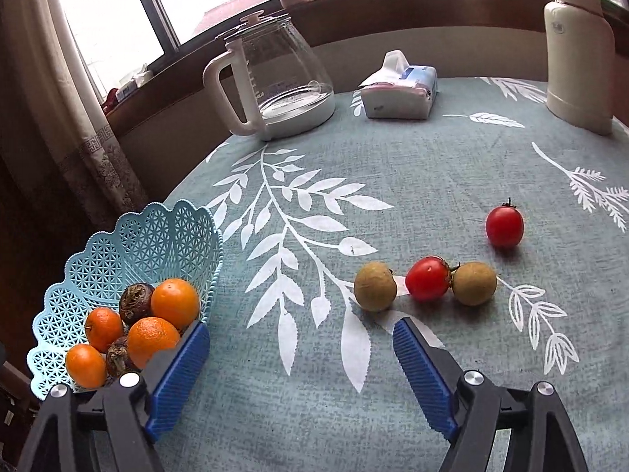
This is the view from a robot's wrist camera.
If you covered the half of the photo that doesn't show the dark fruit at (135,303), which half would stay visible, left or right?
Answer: left
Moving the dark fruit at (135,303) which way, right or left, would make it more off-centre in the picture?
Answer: left
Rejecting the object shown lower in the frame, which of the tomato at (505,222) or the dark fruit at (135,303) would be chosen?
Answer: the tomato
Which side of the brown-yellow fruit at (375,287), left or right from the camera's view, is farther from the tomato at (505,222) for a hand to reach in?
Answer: left
